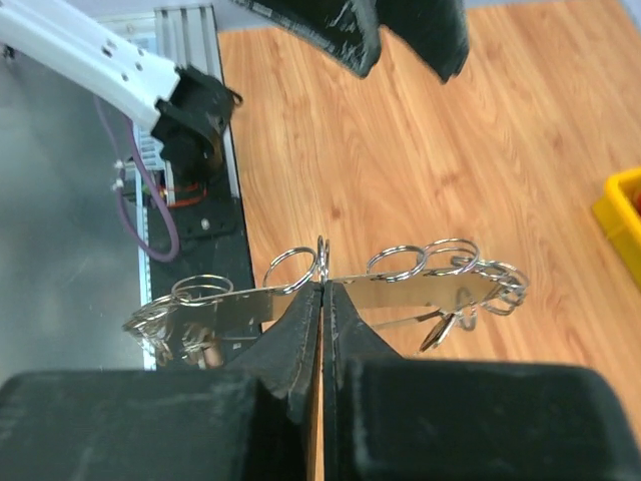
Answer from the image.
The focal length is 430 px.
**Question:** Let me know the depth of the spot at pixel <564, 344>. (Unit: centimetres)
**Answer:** Maybe 50.5 cm.

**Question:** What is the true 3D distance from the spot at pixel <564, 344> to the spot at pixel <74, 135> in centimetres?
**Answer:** The distance is about 68.2 cm.

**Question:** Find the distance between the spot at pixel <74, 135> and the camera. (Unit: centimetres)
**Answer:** I'd estimate 58.1 cm.

